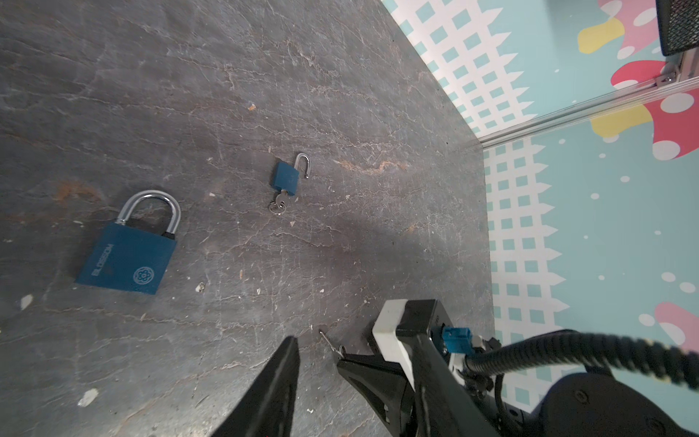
Are the gripper fingertips closer than 9.6 centimeters to the large blue padlock at pixel <127, 263>? Format: JSON
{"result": false}
